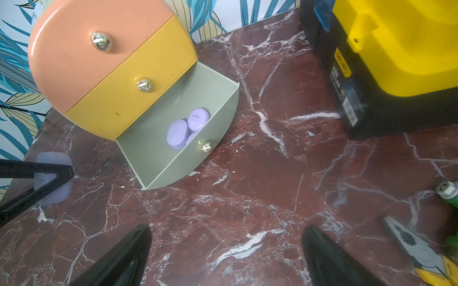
[request] To centre the yellow drawer seen at column 113, row 104 by extending the frame, which side should I extend, right or left?
[reply] Left
[request] If one arm comes in from the left edge of the photo and another from the right, which arm is nearer to the peach drawer seen at column 64, row 57, right or left?
[reply] Left
